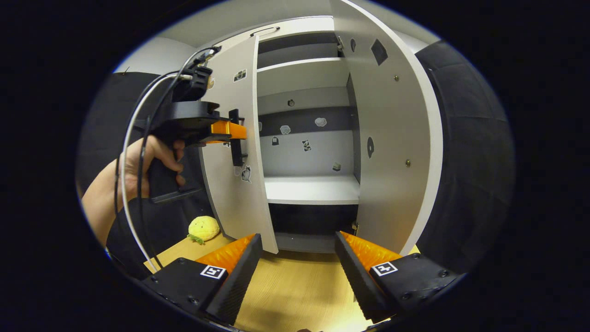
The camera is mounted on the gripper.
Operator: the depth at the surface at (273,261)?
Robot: About 44.0 centimetres from the camera.
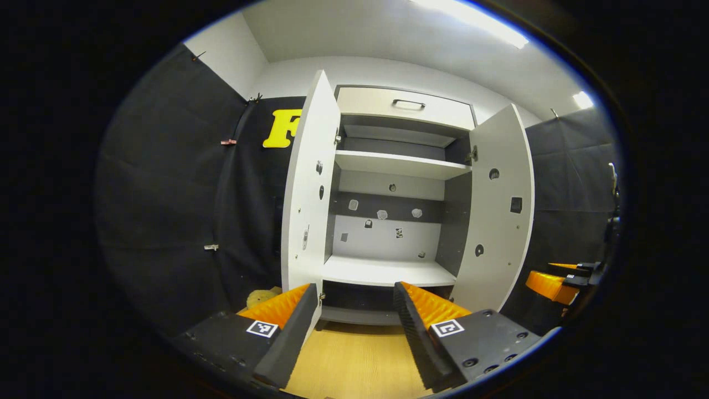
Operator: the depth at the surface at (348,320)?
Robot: About 46.5 centimetres from the camera.
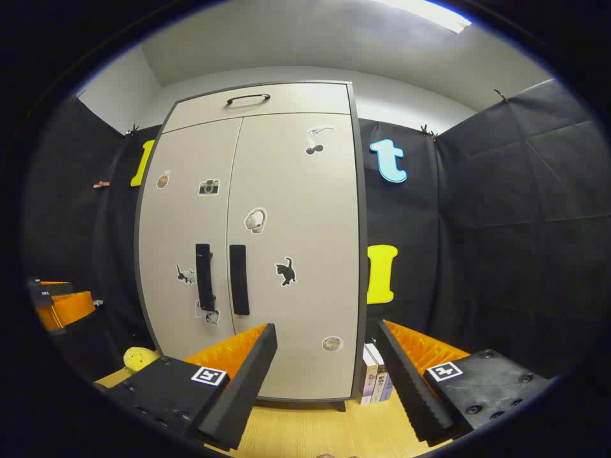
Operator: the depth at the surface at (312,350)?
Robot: About 34.4 centimetres from the camera.
